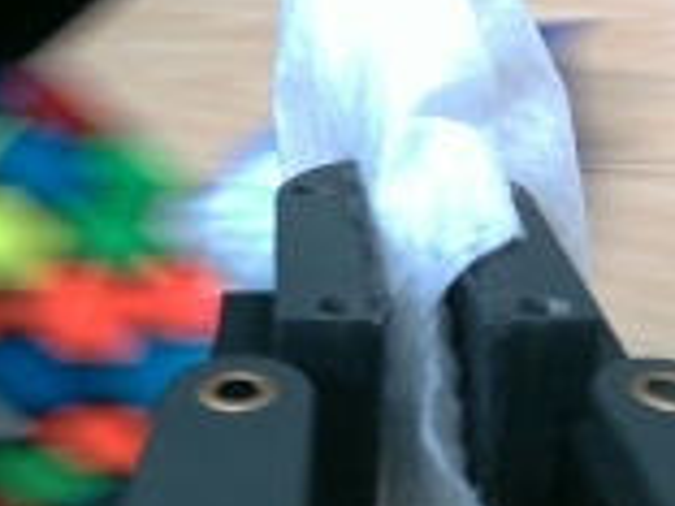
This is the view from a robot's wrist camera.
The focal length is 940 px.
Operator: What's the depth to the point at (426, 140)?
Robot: I'd estimate 9.4 cm.
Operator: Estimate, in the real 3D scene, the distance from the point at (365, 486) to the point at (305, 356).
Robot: It comes to 1.3 cm.
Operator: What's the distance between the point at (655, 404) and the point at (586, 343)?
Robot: My estimate is 0.8 cm.
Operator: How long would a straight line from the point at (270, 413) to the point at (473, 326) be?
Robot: Looks like 2.2 cm.
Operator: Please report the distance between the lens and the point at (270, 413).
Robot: The depth is 6.9 cm.
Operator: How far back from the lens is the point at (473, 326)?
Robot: 8.2 cm, roughly.
